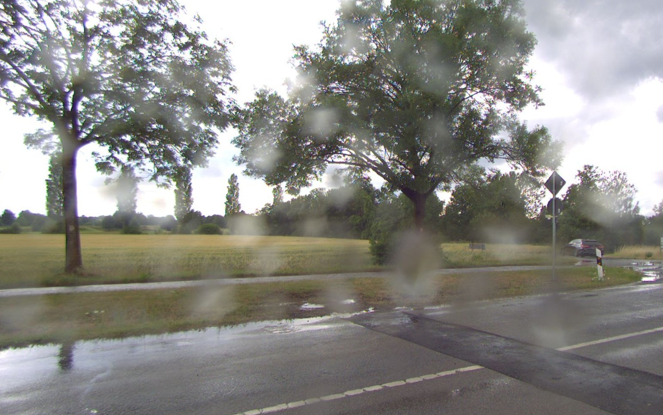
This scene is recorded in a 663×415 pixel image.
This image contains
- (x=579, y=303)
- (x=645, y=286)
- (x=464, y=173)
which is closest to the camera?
(x=579, y=303)

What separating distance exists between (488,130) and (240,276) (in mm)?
13955

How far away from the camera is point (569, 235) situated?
53.8m

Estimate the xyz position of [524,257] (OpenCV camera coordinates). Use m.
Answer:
(10.13, 2.52, 21.43)

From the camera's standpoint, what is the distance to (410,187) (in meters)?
20.1

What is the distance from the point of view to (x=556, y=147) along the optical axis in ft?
67.3

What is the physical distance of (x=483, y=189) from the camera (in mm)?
24669

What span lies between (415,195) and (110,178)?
42.2ft

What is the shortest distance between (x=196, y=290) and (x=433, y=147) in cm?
1327

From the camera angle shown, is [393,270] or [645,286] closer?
[645,286]

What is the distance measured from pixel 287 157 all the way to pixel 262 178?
1.29 meters

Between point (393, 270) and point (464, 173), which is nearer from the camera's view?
point (393, 270)

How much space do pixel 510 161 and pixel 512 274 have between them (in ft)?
27.2

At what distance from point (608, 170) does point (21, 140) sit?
62.6 meters

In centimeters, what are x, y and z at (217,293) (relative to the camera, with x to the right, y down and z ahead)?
(-263, 193, 988)

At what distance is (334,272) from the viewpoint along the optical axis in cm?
1498

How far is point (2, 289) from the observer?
427 inches

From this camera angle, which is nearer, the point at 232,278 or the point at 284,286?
the point at 284,286

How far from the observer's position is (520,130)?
1949cm

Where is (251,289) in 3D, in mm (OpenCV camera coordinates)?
(-1978, 1943, 10461)

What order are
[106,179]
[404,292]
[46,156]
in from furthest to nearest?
1. [46,156]
2. [106,179]
3. [404,292]

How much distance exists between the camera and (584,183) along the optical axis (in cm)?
5230

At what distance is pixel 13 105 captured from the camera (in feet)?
35.0
